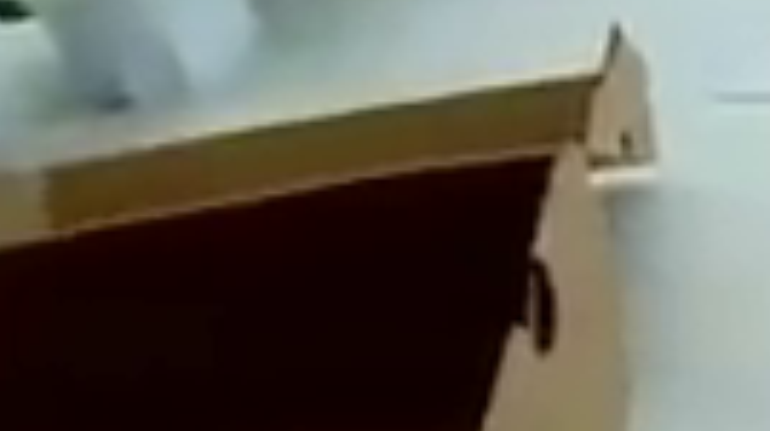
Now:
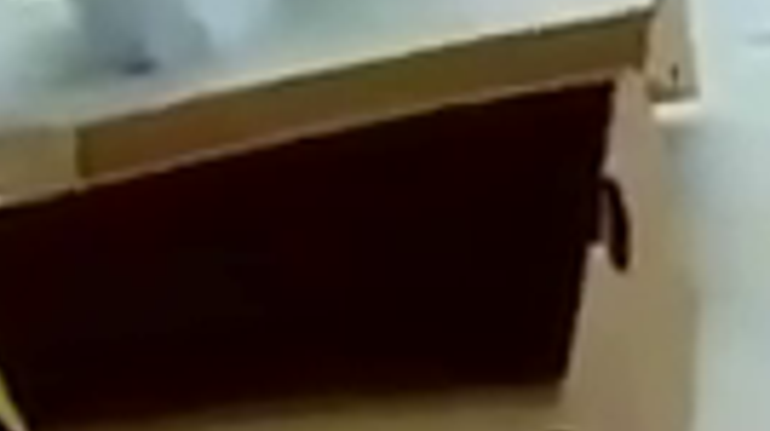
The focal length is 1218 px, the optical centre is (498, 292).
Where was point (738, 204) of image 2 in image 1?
[684, 272]
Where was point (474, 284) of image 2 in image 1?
[405, 352]
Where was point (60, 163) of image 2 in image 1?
[28, 209]
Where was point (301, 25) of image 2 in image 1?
[279, 66]
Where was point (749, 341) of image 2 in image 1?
[686, 413]
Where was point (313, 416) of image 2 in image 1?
out of view
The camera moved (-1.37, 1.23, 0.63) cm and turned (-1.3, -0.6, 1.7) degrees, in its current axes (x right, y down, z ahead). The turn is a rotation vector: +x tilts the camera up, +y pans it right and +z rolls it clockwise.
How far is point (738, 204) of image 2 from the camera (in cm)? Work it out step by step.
In image 1: (684, 272)
Lens distortion: small
With the camera's turn undone = (684, 272) rotated by (1.3, 0.6, -1.7) degrees = (696, 239)
Parallax in x = 696 - 738 = -42 px
Pixels from centre = 696 - 498 = 198 px
Depth = (focal length * move right - pixels from centre * move ahead) / parallax = (1218 * (-1.37) - 198 * 0.63) / (-42) = (-1668.66 - 124.74) / (-42) = -1793.4 / (-42) = 42.7 cm
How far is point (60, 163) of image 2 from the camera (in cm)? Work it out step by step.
In image 1: (28, 209)
Lens distortion: too large to triangulate
Depth: about 54.5 cm
